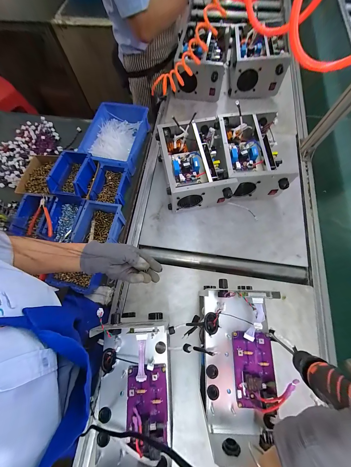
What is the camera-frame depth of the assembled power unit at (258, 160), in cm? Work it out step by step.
Opposite edges: (258, 113), (258, 199)
Real size across the line of sight: about 31.5 cm
Apparent size = 199 - 113 = 86 px
Focal length: about 180 px
Distance from the camera = focal length * real size / apparent size = 180 * 31.5 / 86 = 65.9 cm
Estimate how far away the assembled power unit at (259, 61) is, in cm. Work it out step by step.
Opposite edges: (246, 24), (245, 98)
Real size across the line of sight: about 34.1 cm
Apparent size = sqrt((246 - 245)^2 + (98 - 24)^2) = 74 px
Distance from the camera = focal length * real size / apparent size = 180 * 34.1 / 74 = 82.9 cm
